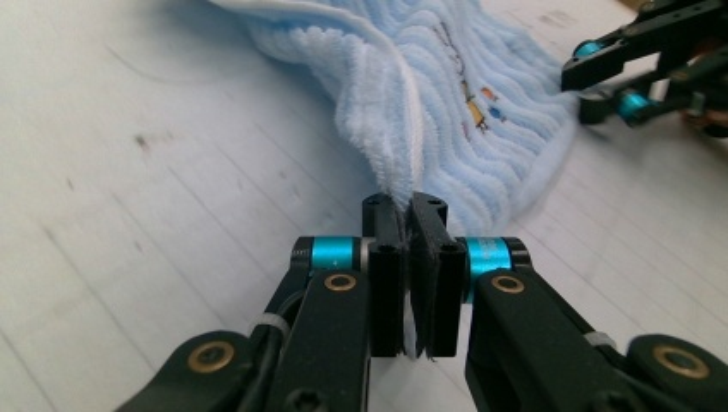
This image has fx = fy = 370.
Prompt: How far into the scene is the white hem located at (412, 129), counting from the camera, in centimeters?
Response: 13 cm

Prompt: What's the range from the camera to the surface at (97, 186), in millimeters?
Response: 121 mm

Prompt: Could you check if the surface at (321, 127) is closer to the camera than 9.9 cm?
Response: no

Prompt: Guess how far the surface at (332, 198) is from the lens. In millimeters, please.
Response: 147 mm

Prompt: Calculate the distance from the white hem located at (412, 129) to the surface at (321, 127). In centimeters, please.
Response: 5 cm

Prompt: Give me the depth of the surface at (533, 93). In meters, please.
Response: 0.23 m

